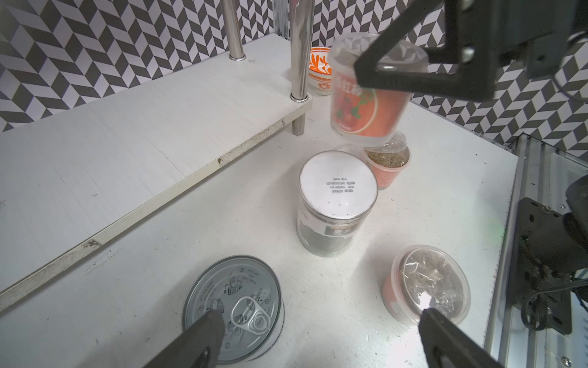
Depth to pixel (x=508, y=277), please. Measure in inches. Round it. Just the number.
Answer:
11
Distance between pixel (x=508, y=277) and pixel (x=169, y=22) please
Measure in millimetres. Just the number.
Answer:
712
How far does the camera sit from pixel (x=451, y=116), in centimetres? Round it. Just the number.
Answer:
53
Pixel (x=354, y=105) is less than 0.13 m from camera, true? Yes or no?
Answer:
no
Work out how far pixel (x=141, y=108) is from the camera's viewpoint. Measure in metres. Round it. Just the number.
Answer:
0.29
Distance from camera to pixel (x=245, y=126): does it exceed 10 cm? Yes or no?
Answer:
yes
